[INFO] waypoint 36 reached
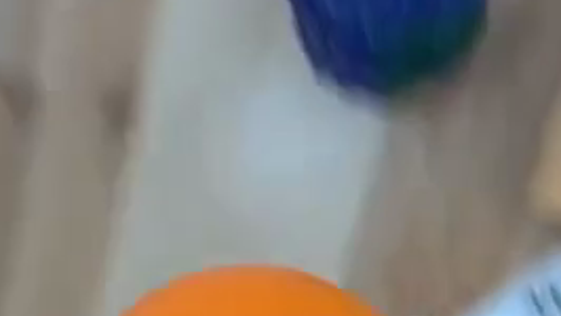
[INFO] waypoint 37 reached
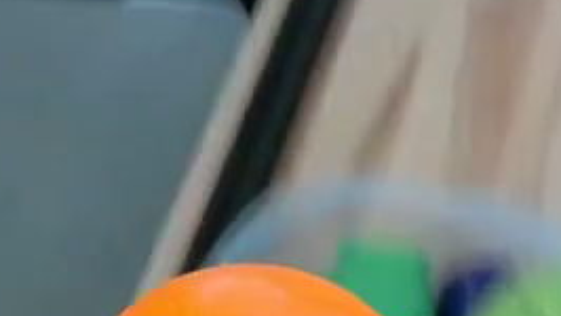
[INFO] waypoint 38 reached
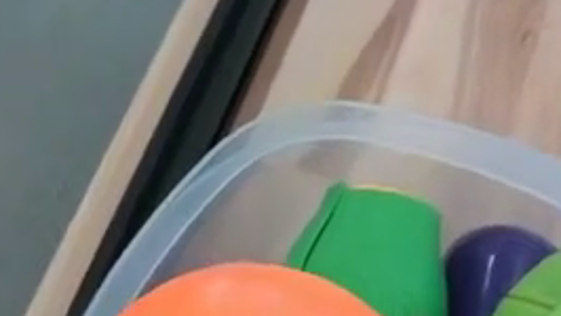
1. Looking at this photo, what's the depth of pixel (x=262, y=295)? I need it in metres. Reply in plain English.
I'd say 0.085 metres.
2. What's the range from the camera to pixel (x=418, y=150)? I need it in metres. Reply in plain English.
Its depth is about 0.250 metres.
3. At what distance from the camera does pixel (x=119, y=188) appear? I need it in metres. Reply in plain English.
Roughly 0.248 metres from the viewpoint.
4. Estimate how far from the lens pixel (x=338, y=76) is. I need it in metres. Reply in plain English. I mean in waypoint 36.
Its depth is about 0.191 metres.
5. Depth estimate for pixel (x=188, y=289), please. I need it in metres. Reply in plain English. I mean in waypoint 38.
Roughly 0.087 metres from the viewpoint.
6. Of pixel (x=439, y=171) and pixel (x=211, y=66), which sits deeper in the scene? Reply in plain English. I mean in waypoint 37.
Pixel (x=211, y=66) lies farther out.
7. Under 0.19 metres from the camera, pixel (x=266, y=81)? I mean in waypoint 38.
no
